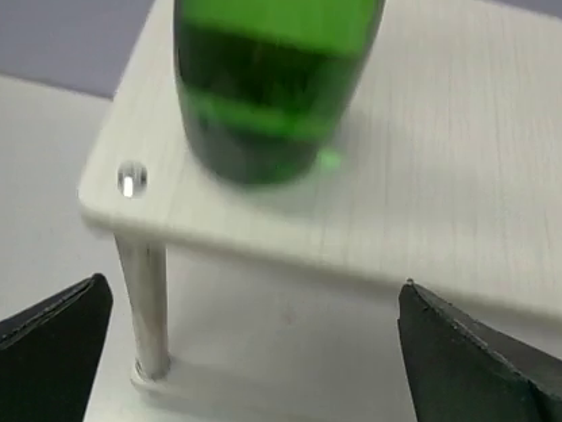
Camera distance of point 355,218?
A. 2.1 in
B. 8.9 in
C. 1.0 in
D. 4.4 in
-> B. 8.9 in
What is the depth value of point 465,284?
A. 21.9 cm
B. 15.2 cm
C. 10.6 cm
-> A. 21.9 cm
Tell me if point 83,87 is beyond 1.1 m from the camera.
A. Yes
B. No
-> B. No
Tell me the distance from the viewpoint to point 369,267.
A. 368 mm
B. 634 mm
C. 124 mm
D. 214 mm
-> D. 214 mm
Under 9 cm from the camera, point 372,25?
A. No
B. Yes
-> A. No
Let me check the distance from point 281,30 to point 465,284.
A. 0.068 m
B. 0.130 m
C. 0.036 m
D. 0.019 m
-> B. 0.130 m
